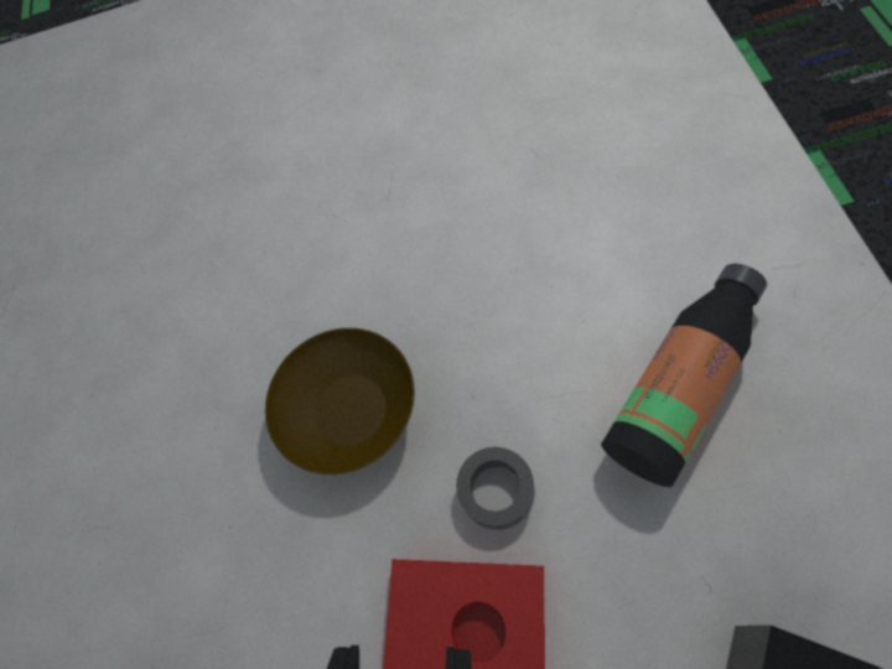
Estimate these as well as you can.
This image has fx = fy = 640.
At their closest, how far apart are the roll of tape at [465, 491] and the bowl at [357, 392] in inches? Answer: 1.7 in
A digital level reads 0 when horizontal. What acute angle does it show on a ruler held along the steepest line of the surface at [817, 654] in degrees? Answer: 0 deg
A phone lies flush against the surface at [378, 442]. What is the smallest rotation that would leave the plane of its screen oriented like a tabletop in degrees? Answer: 42 deg
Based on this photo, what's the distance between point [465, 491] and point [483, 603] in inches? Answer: 2.7 in
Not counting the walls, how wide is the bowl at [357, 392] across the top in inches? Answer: 4.0 in
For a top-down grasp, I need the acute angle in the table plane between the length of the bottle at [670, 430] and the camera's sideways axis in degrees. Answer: 55 deg
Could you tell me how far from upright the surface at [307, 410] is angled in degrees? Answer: 53 deg
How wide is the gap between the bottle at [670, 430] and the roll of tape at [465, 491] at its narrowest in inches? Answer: 1.8 in
